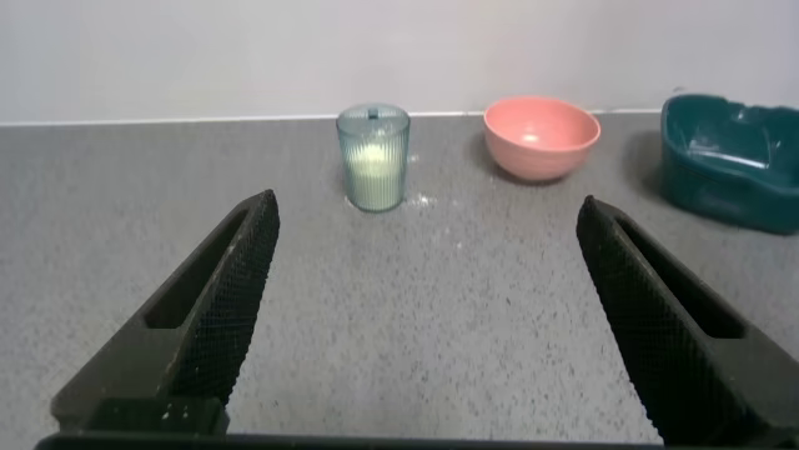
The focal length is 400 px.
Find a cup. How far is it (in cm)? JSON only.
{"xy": [373, 158], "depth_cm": 45.0}
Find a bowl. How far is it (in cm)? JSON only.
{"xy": [542, 138], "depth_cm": 57.4}
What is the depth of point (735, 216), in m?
0.457
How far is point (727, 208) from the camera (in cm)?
45.2
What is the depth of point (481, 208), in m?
0.506
